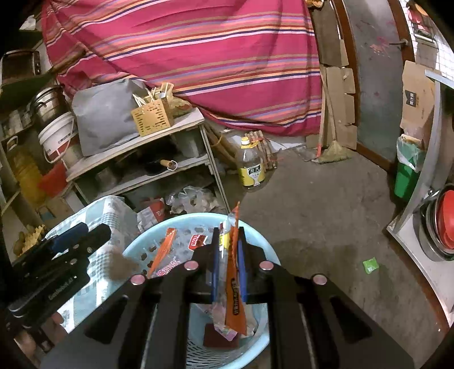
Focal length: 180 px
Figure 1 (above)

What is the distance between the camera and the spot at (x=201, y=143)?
76.7 cm.
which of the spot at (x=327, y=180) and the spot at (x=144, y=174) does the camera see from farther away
The spot at (x=327, y=180).
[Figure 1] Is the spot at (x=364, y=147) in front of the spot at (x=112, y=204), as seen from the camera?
No.
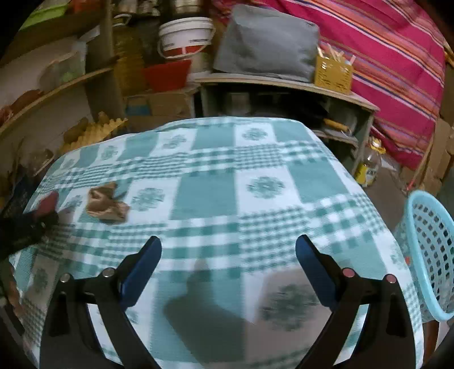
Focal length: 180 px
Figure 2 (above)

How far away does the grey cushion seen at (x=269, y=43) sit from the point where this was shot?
51.0 cm.
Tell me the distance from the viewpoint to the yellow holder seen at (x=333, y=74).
47.4 cm.
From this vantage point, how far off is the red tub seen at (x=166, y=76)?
58.2 cm.
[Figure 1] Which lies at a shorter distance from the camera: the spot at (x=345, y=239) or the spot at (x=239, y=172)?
The spot at (x=345, y=239).
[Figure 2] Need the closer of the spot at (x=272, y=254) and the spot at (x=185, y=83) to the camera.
The spot at (x=272, y=254).
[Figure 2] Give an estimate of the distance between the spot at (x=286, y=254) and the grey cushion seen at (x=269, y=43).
74.2 cm.
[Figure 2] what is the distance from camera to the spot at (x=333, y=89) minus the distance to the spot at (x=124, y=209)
31.7 cm.
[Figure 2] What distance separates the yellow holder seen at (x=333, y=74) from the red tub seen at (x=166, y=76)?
66.7 cm.
